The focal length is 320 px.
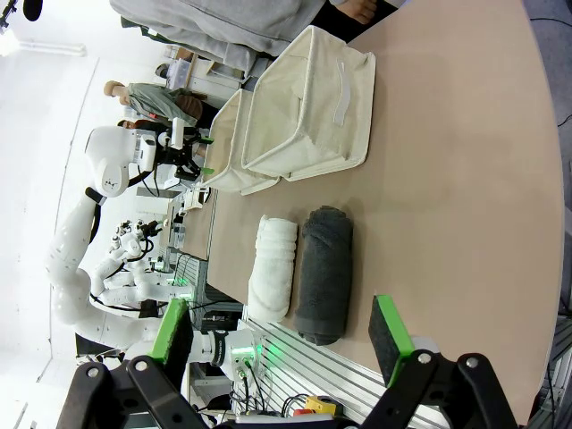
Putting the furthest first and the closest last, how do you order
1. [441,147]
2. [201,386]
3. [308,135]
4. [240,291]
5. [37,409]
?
[37,409] > [201,386] > [240,291] > [308,135] > [441,147]

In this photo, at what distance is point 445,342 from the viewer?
327mm

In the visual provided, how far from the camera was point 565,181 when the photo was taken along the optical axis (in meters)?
0.237

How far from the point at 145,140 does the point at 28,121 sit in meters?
5.202

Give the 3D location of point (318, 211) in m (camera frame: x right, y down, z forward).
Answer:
(0.050, -0.015, 0.511)

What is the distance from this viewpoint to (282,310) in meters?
0.628

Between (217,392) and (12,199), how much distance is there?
14.165 feet

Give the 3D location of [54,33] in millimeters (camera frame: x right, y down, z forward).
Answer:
(-3722, -3003, 3590)

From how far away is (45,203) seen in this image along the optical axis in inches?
158.09

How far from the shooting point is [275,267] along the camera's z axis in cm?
62.6

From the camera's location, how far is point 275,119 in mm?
725

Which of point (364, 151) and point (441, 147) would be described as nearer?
point (441, 147)

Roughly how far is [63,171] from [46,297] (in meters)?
1.968

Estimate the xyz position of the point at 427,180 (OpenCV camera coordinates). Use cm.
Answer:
(18.4, -5.3, 39.5)

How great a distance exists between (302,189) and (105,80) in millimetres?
5533

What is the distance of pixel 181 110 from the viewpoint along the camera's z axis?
2.579 m

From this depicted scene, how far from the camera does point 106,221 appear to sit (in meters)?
4.539

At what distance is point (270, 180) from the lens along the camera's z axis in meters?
0.813

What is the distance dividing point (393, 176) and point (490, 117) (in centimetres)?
17.1

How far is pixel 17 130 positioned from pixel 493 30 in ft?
19.388

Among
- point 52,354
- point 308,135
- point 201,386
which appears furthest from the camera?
point 52,354

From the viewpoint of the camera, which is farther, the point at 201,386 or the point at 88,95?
the point at 88,95

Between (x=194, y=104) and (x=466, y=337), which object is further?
(x=194, y=104)
